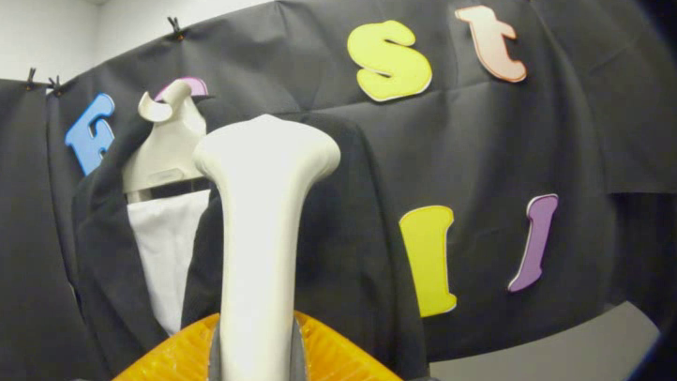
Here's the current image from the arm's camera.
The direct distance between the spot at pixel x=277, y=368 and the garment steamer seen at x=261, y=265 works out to 5.0cm.
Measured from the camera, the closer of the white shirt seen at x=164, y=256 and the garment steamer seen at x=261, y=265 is the garment steamer.
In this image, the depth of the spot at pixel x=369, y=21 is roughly 68.8cm.
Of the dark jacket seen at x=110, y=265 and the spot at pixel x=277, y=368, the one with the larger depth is the dark jacket seen at x=110, y=265.
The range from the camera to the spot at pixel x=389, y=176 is 67.5cm.
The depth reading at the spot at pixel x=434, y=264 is 66.0cm.
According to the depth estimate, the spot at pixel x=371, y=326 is 24.8cm from the camera.
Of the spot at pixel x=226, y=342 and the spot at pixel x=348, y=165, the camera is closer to the spot at pixel x=226, y=342.
